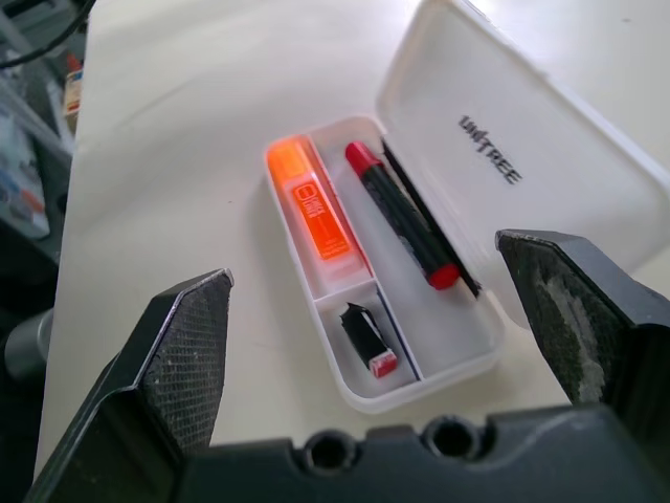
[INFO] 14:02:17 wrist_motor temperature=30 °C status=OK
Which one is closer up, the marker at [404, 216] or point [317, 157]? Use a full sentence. Out of the marker at [404, 216] and point [317, 157], closest to the camera is the marker at [404, 216].
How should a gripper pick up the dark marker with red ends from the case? Grip it gently across the middle of its barrel and lift it straight up.
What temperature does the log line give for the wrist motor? 30 °C
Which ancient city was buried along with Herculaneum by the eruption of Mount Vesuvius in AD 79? The Roman city of Pompeii was buried by the eruption.
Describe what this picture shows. An open white plastic case holding an orange highlighter, a dark marker with red ends and other small items sits on a pale table between two black gripper fingers.
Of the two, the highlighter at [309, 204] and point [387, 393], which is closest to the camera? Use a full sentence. Of the highlighter at [309, 204] and point [387, 393], the shallower in depth is point [387, 393].
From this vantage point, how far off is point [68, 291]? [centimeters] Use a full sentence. From the viewpoint of this photo, point [68, 291] is 27.8 centimetres away.
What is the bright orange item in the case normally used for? Highlighting text
